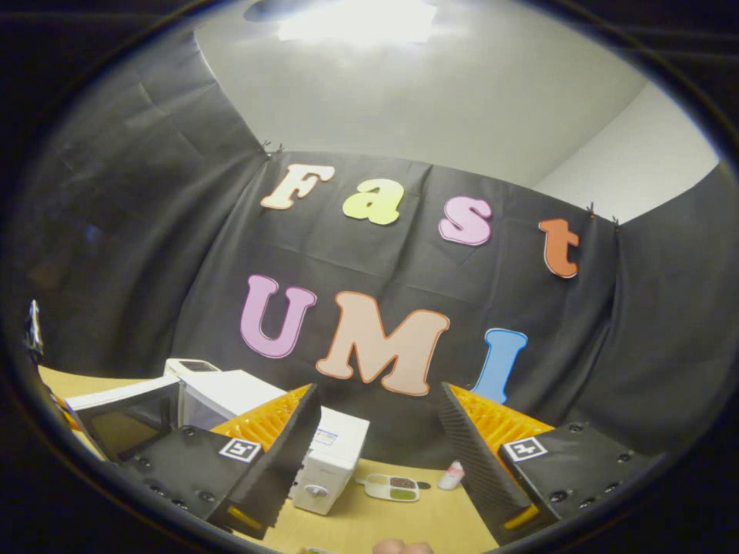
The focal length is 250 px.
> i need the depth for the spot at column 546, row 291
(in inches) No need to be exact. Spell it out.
Twenty-eight inches
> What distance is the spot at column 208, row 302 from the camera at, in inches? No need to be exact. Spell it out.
Thirty-four inches
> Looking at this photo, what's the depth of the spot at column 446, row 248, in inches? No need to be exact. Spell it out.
Thirty-three inches
